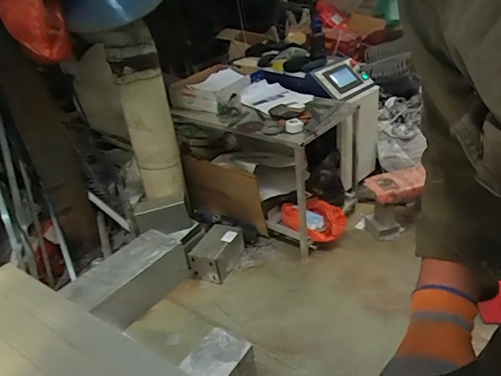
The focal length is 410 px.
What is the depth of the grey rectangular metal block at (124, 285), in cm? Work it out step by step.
Edges: (84, 309), (181, 243)
Actual size ~ 24.0 cm
Apparent size = sqrt((181 - 84)**2 + (309 - 243)**2) = 117 px
Depth = focal length * actual size / apparent size = 410 * 24.0 / 117 = 84.1 cm
